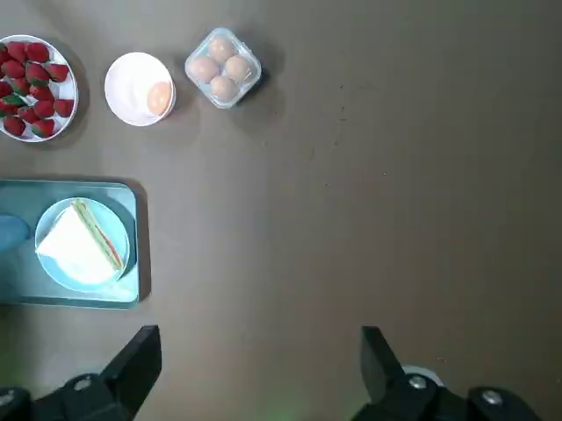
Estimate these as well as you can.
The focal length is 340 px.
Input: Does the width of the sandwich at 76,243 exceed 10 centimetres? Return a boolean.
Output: True
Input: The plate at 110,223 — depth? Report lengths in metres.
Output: 0.638
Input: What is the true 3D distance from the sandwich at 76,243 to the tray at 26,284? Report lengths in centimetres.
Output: 19.0
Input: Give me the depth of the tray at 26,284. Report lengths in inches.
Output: 26.8
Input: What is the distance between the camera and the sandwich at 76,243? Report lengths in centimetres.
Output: 60.5
